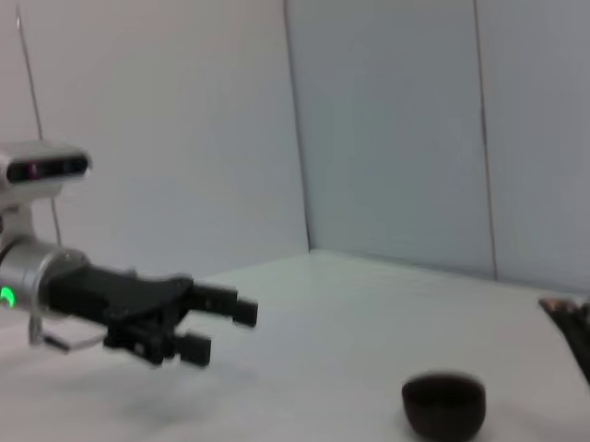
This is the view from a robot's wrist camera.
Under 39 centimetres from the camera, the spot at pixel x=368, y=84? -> no
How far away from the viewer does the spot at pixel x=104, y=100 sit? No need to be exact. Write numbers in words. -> seventy-eight centimetres
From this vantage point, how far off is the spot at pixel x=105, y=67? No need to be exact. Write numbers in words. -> seventy-eight centimetres
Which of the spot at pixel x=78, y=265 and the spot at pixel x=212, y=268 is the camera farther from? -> the spot at pixel x=212, y=268
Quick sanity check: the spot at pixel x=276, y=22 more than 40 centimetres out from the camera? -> yes
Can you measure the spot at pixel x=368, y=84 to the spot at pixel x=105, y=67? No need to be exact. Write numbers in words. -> thirty-seven centimetres
